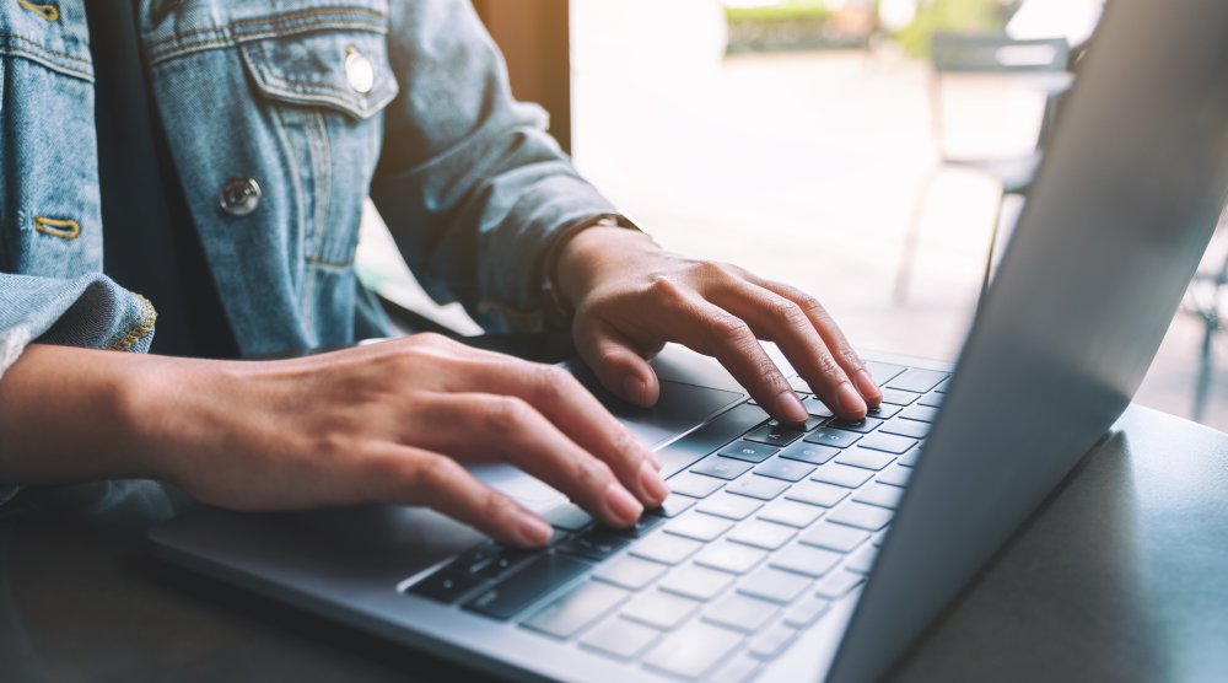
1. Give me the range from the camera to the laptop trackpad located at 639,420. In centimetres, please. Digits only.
59.2
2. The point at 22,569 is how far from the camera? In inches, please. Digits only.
19.3
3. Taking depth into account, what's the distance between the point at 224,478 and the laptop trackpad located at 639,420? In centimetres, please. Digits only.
16.8
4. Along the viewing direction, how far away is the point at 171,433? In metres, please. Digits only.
0.509
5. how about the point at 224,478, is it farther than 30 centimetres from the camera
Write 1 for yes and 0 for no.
1
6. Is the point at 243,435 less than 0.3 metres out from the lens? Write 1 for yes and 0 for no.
0
